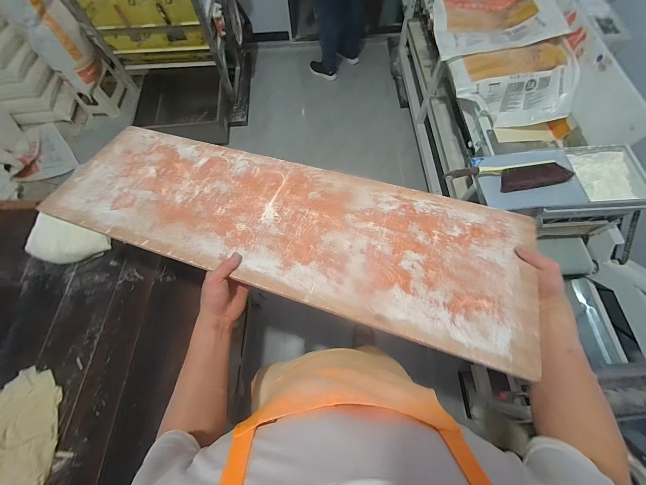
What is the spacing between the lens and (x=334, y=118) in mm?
2180

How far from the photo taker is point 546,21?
1214 mm

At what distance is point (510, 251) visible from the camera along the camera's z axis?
19.22 inches

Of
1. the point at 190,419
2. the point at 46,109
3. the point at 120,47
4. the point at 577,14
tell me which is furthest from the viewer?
the point at 46,109

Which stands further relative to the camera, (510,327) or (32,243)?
(32,243)

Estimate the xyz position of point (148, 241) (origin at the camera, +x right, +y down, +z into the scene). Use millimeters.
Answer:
(-342, -2, 532)

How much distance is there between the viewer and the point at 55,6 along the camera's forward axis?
172.0 cm

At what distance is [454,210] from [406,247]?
0.135 m

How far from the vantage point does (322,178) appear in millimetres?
598

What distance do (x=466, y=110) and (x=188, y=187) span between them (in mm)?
1232

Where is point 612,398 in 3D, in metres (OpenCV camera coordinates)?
(0.860, 0.463, 0.806)

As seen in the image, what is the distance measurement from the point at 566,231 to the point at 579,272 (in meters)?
0.177

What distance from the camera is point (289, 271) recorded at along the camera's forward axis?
0.485m

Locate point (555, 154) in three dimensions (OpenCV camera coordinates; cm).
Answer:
(79.6, -30.0, 92.7)

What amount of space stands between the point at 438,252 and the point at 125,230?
612mm

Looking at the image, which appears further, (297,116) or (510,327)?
(297,116)

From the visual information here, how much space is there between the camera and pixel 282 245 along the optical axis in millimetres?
515

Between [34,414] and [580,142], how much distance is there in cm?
204.5

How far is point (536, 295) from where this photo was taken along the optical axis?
1.475ft

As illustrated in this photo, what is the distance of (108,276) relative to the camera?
867 millimetres

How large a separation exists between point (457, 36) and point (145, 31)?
5.777ft

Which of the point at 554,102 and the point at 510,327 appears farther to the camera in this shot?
the point at 554,102

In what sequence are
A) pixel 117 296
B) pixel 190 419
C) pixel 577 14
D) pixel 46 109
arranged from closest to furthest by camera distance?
pixel 190 419, pixel 117 296, pixel 577 14, pixel 46 109
